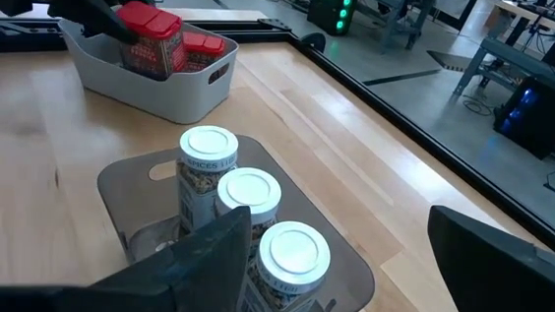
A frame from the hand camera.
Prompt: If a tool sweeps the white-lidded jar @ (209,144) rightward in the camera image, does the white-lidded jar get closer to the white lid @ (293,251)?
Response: yes

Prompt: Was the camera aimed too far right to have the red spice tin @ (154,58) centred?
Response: yes

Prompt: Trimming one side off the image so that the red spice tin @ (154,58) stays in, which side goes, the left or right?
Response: right

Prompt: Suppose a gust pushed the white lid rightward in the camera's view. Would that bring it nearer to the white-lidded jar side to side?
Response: no

